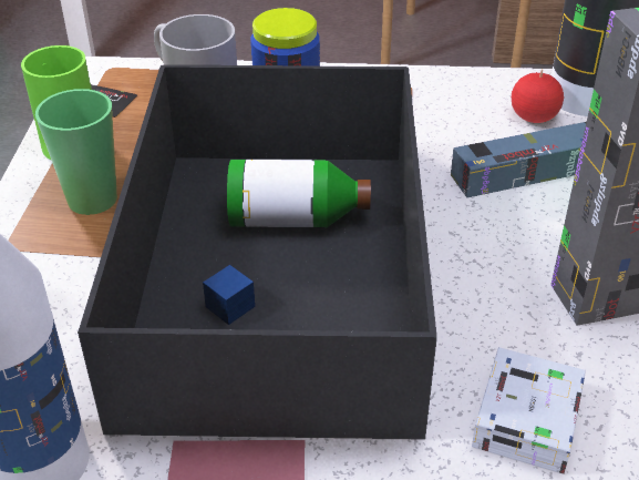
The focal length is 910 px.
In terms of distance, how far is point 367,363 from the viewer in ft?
2.212

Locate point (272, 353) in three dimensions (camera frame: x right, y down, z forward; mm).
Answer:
(-34, 83, 669)

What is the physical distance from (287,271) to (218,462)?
222 mm

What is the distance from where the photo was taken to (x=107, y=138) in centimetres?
89.9

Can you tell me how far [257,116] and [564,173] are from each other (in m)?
0.341

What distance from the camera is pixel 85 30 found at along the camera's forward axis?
257.3 centimetres

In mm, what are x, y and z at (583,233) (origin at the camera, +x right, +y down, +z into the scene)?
(228, -6, 783)

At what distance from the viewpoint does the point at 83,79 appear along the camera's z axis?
3.186ft

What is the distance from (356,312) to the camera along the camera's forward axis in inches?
32.92

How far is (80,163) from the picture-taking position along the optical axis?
2.939 ft

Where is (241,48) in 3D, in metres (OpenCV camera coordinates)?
(-0.241, -0.596, 2.799)

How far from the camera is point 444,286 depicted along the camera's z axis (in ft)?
2.842

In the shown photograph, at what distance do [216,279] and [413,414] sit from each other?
0.732ft

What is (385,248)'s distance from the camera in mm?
901

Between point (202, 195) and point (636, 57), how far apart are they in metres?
0.482

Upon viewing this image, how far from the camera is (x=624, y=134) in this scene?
27.11 inches

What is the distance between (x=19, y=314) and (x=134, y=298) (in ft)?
0.792
